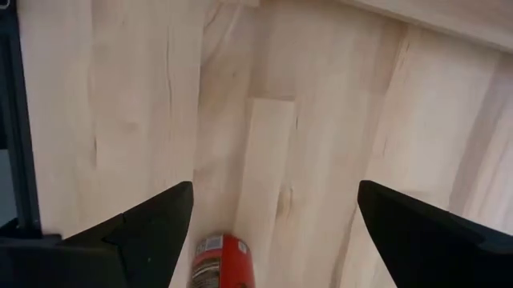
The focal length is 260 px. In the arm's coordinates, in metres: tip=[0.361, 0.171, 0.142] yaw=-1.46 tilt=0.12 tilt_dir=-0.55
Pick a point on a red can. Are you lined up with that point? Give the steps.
Red can: at (223, 261)
Where the gripper would land: (255, 124)
Gap right in the picture ~ -0.032 m
Gap up in the picture ~ -0.118 m
Picture right, in the arm's axes = (cos(yaw), sin(yaw)) = (cos(-1.46), sin(-1.46)) = (0.111, -0.994)
Picture up, in the arm's axes = (-sin(yaw), cos(yaw)) = (0.994, 0.111)
Move = gap right * picture right + gap up * picture up = -0.032 * (0.111, -0.994) + (-0.118) * (0.994, 0.111) = (-0.121, 0.019) m
New position = tip + move = (0.361, 0.171) + (-0.121, 0.019) = (0.240, 0.190) m
Distance to move = sqrt((-0.121)**2 + 0.019**2) = 0.122 m
Lined up (within 0.02 m)? 0.122 >= 0.02, so no
